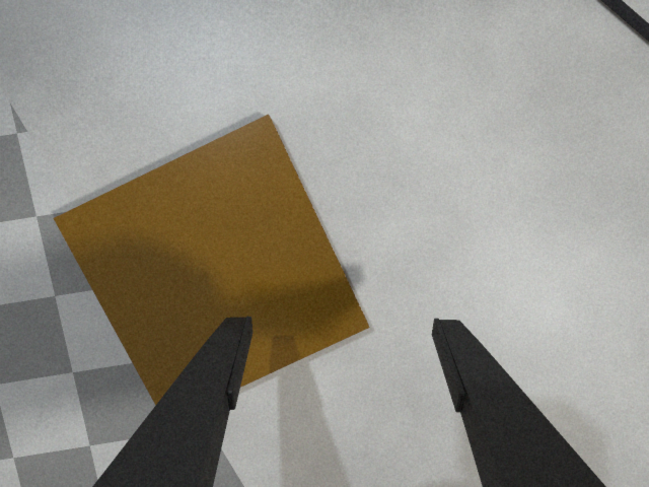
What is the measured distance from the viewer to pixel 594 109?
0.167 m

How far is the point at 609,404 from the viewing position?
0.181 metres

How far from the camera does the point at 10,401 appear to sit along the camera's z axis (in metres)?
0.176

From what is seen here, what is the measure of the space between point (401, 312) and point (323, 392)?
0.045 m

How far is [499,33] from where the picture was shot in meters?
0.163

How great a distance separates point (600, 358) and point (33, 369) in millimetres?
227

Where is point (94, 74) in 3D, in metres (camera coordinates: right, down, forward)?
(-0.085, -0.062, 0.162)

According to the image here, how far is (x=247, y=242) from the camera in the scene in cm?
16.2

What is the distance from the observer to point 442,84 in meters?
0.165

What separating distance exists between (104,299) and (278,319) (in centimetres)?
6.5

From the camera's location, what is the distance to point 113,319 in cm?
16.4

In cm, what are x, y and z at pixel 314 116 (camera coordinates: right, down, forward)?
(-0.4, -4.8, 16.5)

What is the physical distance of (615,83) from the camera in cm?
16.6

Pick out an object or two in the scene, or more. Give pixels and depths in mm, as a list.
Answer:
- hex key (629, 16): 160 mm
- tile (214, 259): 162 mm

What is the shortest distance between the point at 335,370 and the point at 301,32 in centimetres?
13.0

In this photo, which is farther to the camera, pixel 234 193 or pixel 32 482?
pixel 32 482
